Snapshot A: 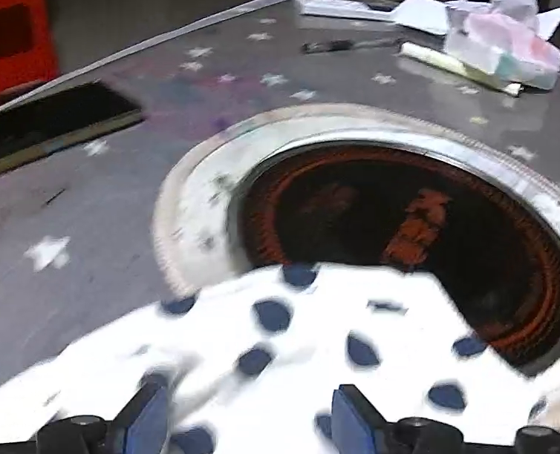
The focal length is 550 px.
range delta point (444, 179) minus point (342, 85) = -10.9 cm
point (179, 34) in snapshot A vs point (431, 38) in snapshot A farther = Point (431, 38) in snapshot A
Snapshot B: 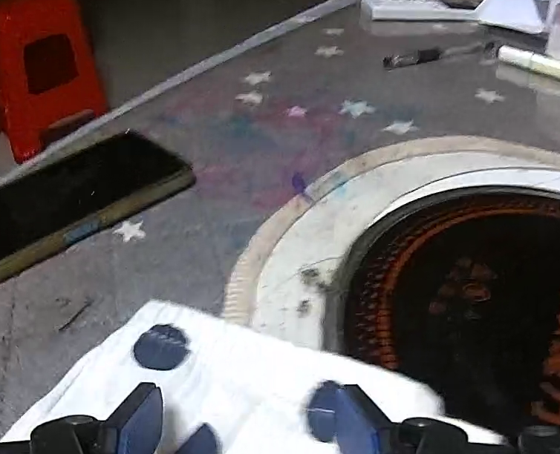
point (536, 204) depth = 30.6 cm
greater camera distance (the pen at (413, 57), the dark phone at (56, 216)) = The pen
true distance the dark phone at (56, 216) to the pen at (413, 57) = 34.4 cm
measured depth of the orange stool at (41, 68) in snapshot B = 160.5 cm
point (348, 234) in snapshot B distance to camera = 28.1 cm
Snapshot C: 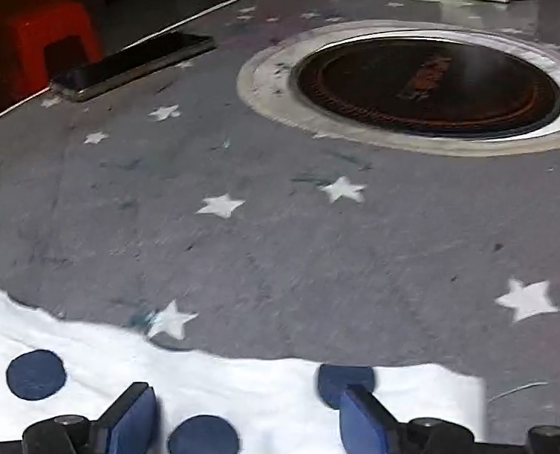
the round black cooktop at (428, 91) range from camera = 43.1 cm
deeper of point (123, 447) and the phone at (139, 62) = The phone at (139, 62)
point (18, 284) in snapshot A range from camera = 26.6 cm
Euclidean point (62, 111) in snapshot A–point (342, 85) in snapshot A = 26.2 cm
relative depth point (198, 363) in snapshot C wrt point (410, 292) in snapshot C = -6.6 cm
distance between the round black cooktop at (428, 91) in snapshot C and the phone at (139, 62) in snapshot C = 27.4 cm
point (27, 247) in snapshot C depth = 29.0 cm
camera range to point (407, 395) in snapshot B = 15.6 cm
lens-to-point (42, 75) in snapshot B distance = 162.0 cm
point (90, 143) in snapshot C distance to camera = 39.2 cm
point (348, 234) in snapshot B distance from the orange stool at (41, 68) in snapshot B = 162.9 cm
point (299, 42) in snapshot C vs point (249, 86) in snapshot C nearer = Point (249, 86) in snapshot C
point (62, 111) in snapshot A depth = 40.1 cm
